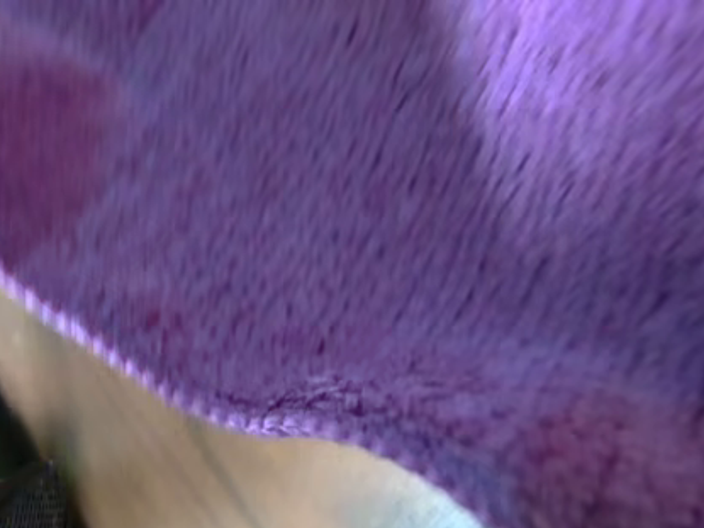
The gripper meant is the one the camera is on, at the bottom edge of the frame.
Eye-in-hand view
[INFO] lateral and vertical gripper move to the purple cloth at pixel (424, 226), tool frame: 2.5 cm right, 4.4 cm up
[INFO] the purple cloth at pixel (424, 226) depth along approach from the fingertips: 1.8 cm
